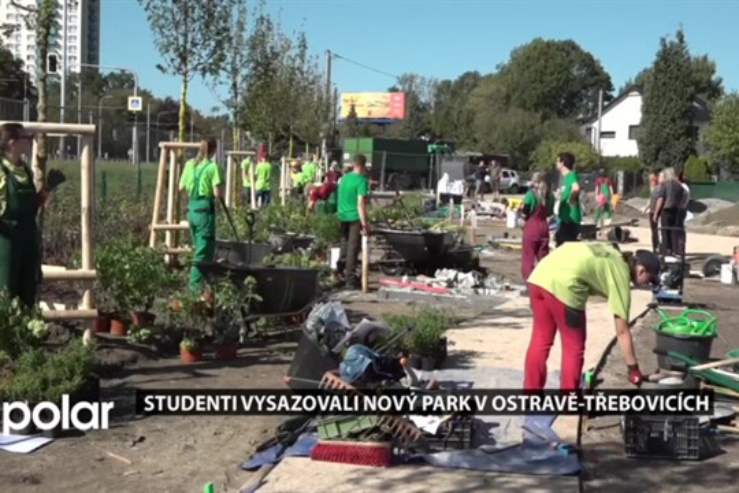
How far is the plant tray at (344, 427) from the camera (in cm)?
540.6
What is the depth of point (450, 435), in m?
5.664
